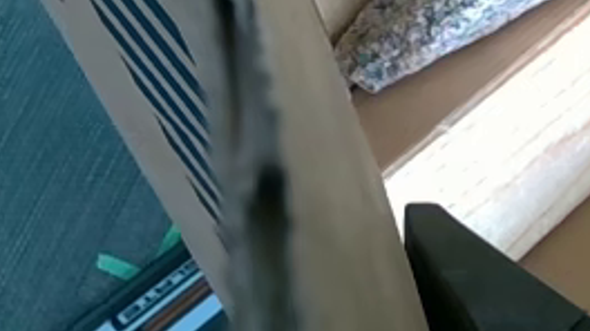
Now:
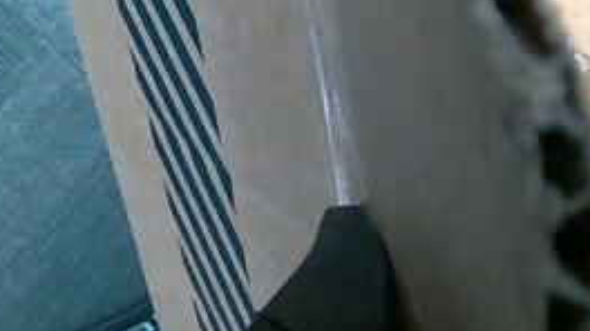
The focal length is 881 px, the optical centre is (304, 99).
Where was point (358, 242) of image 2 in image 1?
on the gripper
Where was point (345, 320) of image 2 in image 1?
on the gripper
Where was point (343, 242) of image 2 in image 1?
on the gripper
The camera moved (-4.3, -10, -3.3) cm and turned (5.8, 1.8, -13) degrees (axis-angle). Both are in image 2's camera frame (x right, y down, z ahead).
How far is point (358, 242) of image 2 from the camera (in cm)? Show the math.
In image 1: it moves with the camera, so can't triangulate
Estimated depth ≈ 9.1 cm
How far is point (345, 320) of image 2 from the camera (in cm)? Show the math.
In image 1: it moves with the camera, so can't triangulate
Estimated depth ≈ 7.2 cm
